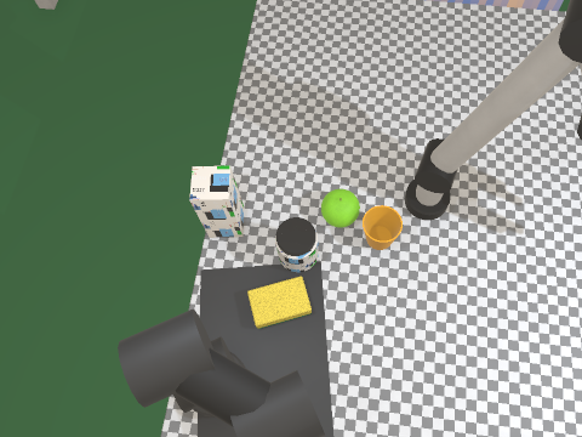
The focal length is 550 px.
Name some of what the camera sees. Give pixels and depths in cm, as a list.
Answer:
- jar (297, 244): 106.8 cm
- box (217, 200): 103.7 cm
- cup (381, 226): 118.4 cm
- sponge (279, 302): 110.1 cm

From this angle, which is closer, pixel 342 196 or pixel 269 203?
pixel 342 196

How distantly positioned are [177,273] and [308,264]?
112.8 centimetres

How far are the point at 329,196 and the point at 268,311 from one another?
0.267 m

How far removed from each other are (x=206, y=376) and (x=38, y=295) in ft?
5.462

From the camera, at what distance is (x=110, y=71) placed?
2562 millimetres

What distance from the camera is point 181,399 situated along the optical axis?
91.6 centimetres

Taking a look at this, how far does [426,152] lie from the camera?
1.057 meters

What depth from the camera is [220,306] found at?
1139 mm

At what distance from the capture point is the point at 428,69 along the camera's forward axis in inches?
53.17

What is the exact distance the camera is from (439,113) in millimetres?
1297

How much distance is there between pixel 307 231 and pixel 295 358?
0.251 metres

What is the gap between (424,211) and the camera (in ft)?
3.799

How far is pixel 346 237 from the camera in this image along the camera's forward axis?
1.184 meters

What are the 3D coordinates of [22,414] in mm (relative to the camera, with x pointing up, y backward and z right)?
(-677, -1969, -925)

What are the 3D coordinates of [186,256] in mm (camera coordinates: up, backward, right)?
(-148, -2169, -405)
